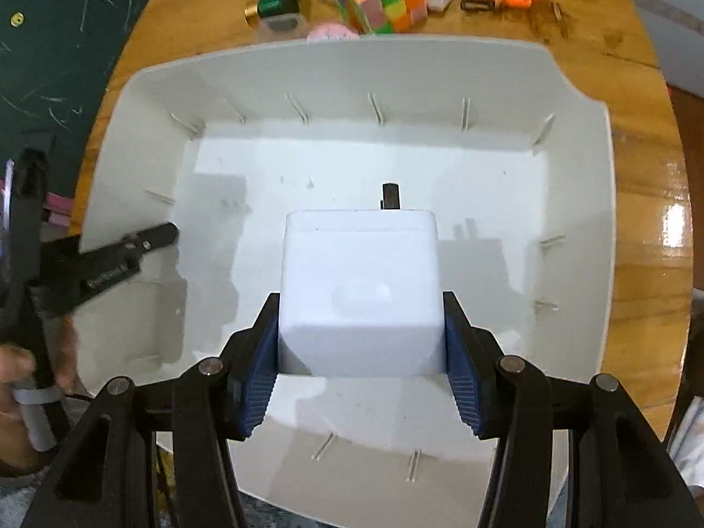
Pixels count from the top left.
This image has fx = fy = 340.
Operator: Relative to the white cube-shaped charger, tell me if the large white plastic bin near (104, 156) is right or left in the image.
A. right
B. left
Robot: B
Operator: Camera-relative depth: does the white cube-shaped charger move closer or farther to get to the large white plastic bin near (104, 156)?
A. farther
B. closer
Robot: A
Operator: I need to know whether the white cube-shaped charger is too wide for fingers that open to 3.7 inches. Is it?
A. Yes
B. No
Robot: B
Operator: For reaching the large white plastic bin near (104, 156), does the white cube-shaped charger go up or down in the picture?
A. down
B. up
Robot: B
